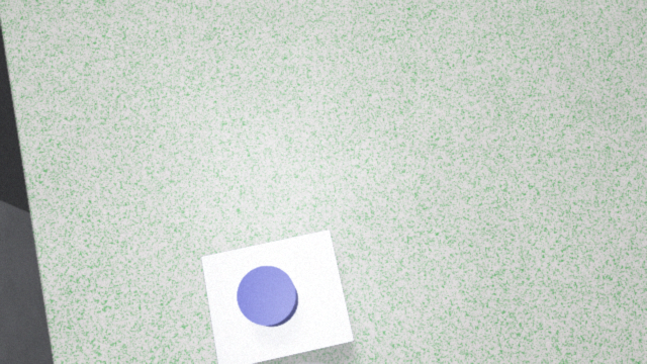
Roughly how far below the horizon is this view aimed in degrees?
75°
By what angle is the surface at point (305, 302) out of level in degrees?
0°
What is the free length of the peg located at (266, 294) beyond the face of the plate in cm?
4.4cm
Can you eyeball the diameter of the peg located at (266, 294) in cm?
3.4cm
